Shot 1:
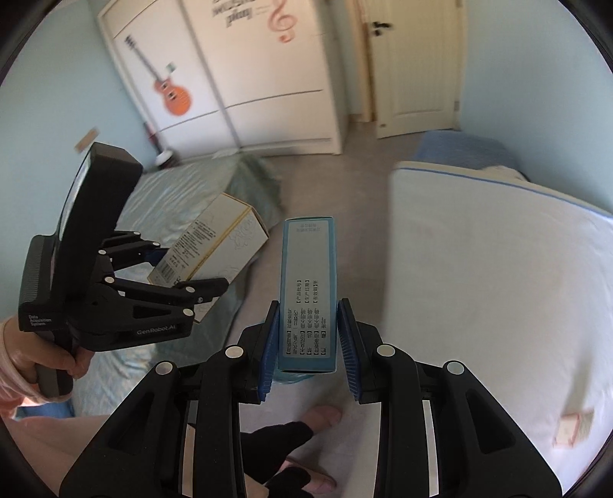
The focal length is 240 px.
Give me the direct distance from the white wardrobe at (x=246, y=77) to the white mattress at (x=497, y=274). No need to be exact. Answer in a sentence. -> Going straight from the white wardrobe at (x=246, y=77) to the white mattress at (x=497, y=274) covers 5 ft.
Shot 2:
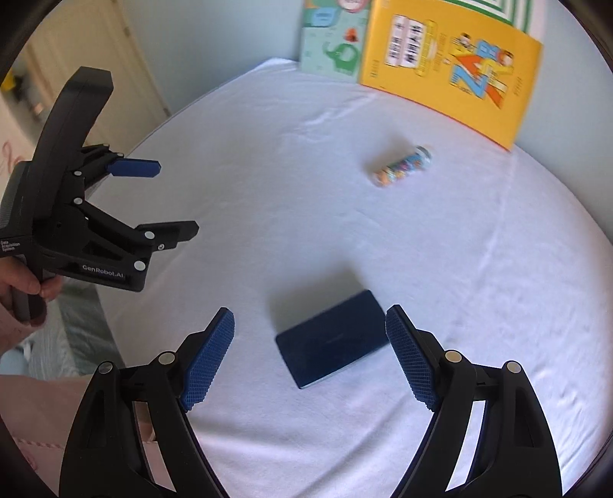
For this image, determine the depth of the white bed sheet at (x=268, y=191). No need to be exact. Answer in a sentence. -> The camera is separated from the white bed sheet at (x=268, y=191) by 1 ft.
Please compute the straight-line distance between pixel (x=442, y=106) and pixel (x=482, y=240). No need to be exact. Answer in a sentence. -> The Euclidean distance from pixel (x=442, y=106) to pixel (x=482, y=240) measures 1 ft.
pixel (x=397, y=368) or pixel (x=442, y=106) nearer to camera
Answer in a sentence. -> Of pixel (x=397, y=368) and pixel (x=442, y=106), the one in front from the camera's view is pixel (x=397, y=368).
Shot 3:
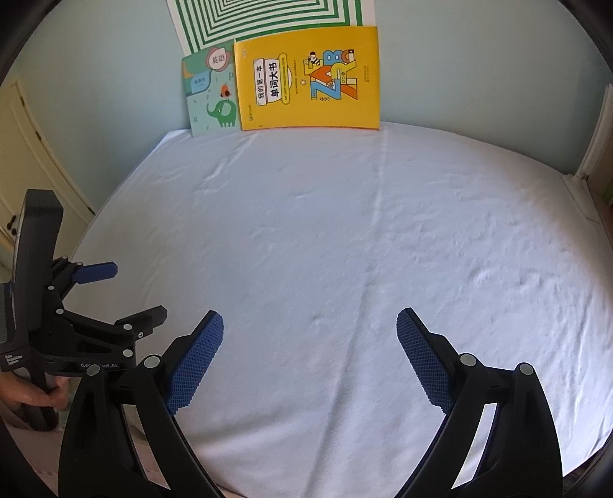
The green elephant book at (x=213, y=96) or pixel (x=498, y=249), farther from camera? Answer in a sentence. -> Of the green elephant book at (x=213, y=96) and pixel (x=498, y=249), the one with the larger depth is the green elephant book at (x=213, y=96).
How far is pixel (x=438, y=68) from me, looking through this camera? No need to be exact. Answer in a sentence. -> The distance from the camera to pixel (x=438, y=68) comes out to 1 ft.
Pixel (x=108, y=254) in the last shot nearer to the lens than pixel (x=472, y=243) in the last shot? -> no
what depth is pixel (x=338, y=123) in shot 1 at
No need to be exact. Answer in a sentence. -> Pixel (x=338, y=123) in shot 1 sits 5 ft from the camera.
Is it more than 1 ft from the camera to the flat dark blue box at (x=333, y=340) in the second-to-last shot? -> no
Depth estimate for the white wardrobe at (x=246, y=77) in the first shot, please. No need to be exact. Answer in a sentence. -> Seen from the camera, the white wardrobe at (x=246, y=77) in the first shot lies at a depth of 4 ft.
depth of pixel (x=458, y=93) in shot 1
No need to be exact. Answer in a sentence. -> The distance from the camera to pixel (x=458, y=93) in shot 1 comes out to 4 ft.
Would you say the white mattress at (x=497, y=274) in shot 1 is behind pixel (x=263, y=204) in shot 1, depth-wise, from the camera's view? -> no
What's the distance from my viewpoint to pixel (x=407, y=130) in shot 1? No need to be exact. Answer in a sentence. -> The distance from the camera to pixel (x=407, y=130) in shot 1 is 5 ft.
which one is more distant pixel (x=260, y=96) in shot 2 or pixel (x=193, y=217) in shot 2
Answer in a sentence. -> For pixel (x=260, y=96) in shot 2 versus pixel (x=193, y=217) in shot 2, the deeper object is pixel (x=260, y=96) in shot 2.
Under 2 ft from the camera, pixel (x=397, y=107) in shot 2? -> yes
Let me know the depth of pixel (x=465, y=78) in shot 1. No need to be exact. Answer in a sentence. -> The z-distance from the camera to pixel (x=465, y=78) in shot 1 is 4 ft.
